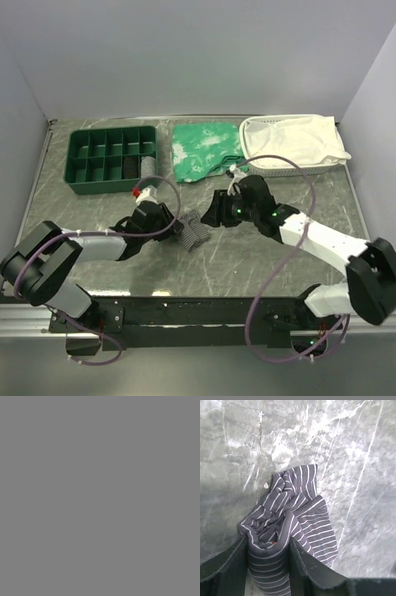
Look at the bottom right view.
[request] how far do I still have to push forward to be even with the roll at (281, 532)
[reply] 0.6 cm from the fingertips.
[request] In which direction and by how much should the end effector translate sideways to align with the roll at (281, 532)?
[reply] That's 1.0 cm right.
